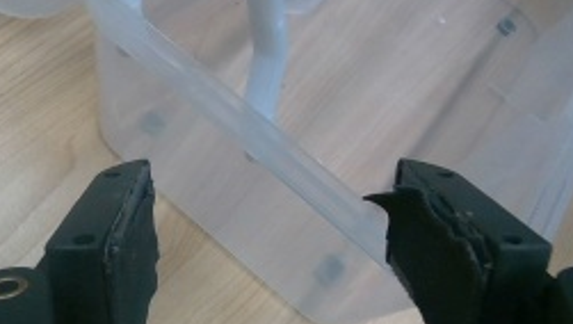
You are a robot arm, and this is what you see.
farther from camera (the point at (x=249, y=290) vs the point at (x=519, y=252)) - the point at (x=249, y=290)
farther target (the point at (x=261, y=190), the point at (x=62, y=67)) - the point at (x=62, y=67)
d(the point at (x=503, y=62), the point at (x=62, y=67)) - 29.5 cm
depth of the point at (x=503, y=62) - 37.3 cm
